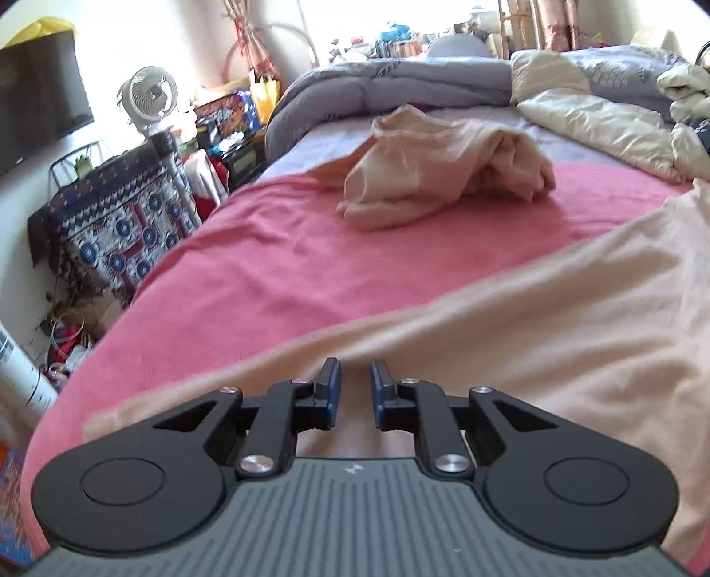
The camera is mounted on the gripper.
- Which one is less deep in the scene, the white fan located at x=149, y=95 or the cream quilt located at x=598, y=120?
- The cream quilt.
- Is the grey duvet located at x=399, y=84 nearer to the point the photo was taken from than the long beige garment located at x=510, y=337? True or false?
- false
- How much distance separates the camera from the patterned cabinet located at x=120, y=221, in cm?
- The patterned cabinet located at x=120, y=221 sits about 99.5 centimeters away.
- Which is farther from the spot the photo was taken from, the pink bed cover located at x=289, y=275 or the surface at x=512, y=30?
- I think the surface at x=512, y=30.
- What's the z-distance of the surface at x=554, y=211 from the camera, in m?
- It's about 0.303 meters away.
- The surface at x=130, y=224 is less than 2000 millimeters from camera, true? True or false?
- true
